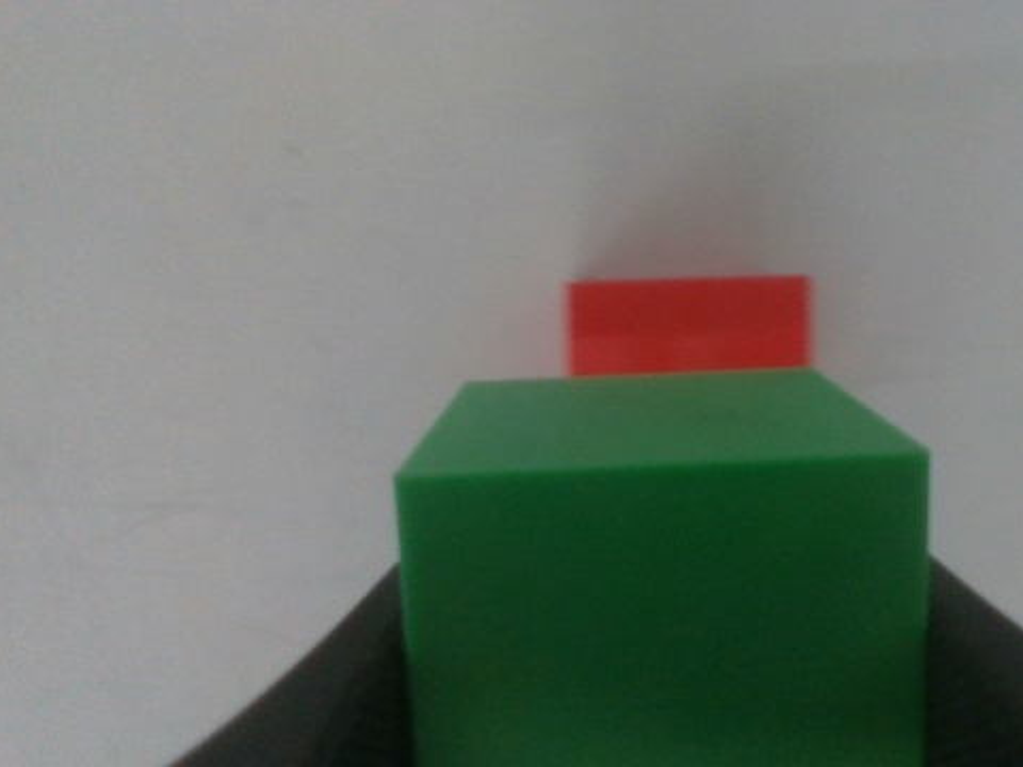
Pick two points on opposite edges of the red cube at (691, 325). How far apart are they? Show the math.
True size ~ 6.2 cm
Endpoints: (564, 329), (809, 322)
Apparent size = sqrt((809 - 564)**2 + (329 - 322)**2) = 245 px
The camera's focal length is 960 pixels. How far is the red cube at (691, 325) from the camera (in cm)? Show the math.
Depth = focal length * true size / apparent size = 960 * 6.2 / 245 = 24.3 cm
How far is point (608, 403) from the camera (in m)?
0.15
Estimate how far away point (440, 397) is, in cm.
24.4
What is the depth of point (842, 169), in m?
0.24
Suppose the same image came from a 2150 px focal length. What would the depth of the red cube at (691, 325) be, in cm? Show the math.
Depth = focal length * true size / apparent size = 2150 * 6.2 / 245 = 54.4 cm
